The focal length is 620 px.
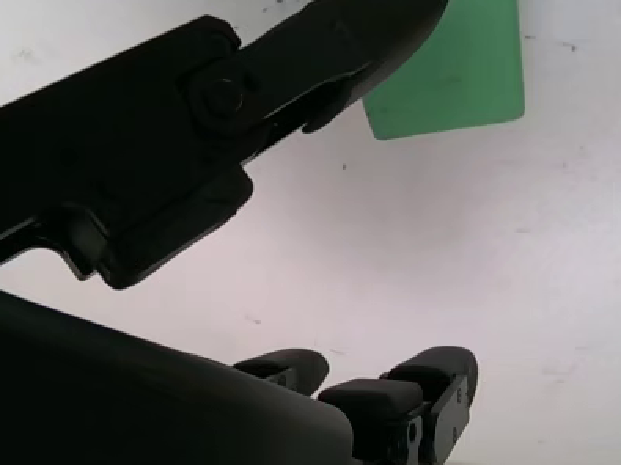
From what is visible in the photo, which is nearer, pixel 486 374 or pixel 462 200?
pixel 462 200

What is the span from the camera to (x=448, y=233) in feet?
1.054

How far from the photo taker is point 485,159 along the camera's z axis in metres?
0.275

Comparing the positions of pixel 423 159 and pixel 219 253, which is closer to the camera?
pixel 423 159

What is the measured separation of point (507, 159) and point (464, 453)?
0.422m

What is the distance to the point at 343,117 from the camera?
0.872 feet

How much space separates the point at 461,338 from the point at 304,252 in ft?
0.440

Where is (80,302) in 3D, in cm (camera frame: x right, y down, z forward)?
(-16.7, 5.1, 44.4)

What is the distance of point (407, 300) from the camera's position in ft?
1.257

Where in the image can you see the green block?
(444,13)

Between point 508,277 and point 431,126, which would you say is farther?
point 508,277

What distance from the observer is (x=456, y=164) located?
11.00 inches

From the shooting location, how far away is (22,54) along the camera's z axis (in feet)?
0.857

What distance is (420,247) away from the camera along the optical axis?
33.5 cm

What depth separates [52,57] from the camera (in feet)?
0.855

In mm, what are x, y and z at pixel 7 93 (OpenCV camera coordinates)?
(-139, -64, 283)

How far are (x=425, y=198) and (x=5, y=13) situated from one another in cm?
19.9

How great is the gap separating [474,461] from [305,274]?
1.194 feet
